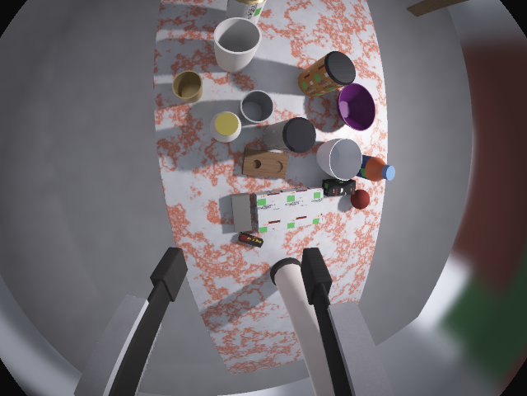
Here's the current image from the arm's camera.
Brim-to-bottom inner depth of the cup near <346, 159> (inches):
2.8
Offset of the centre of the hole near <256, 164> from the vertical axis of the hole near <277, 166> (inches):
1.7
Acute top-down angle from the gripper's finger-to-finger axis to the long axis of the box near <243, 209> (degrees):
88
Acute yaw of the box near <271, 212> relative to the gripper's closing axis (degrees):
2
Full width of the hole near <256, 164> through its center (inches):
0.7
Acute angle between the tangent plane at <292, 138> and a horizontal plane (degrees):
0
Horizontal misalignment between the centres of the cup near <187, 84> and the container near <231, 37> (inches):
4.4
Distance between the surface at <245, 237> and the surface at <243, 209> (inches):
2.7
